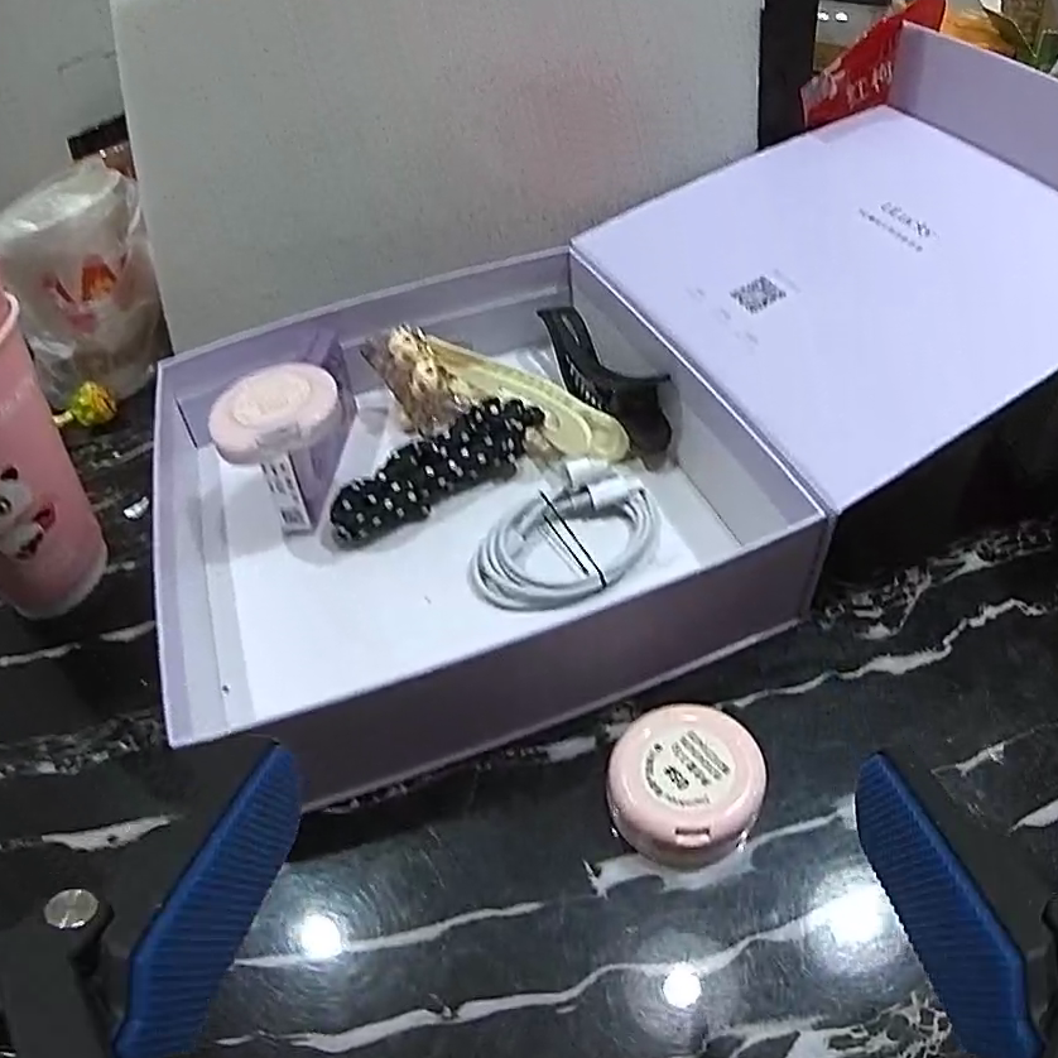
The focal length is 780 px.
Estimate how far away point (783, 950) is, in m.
0.203
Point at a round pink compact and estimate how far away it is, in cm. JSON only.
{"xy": [683, 765], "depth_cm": 22.6}
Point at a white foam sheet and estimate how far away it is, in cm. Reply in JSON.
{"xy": [374, 105], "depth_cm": 33.5}
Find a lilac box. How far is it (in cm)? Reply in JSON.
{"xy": [844, 298], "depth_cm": 29.7}
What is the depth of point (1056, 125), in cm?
28.8
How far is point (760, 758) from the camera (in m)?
0.228
